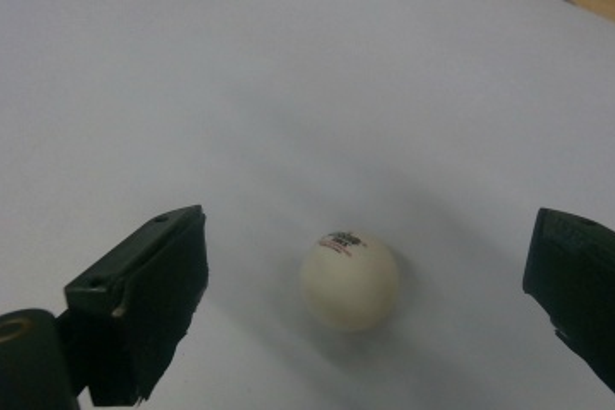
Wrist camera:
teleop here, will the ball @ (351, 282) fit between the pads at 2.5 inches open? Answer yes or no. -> yes
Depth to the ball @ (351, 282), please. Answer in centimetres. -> Around 13.6 centimetres.
